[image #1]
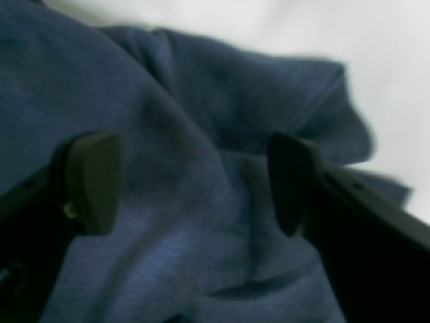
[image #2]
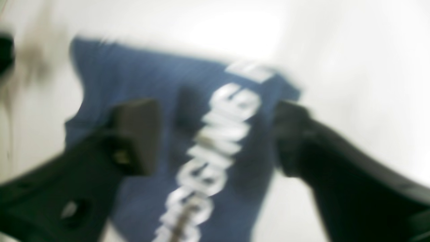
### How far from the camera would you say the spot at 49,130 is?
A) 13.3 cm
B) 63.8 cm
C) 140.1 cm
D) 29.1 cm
D) 29.1 cm

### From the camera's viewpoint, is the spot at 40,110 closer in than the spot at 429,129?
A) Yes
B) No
B) No

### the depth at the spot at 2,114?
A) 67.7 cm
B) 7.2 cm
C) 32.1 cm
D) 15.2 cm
C) 32.1 cm

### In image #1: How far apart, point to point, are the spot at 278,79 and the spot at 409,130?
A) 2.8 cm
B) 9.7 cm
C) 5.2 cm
B) 9.7 cm

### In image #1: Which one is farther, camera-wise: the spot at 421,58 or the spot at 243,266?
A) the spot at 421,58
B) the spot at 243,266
A) the spot at 421,58

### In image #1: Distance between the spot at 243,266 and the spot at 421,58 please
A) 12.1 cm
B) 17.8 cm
B) 17.8 cm

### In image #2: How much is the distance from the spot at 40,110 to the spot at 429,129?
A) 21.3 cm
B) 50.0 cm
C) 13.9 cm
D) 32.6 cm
B) 50.0 cm

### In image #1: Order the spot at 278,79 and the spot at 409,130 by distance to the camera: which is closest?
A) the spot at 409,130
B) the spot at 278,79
B) the spot at 278,79

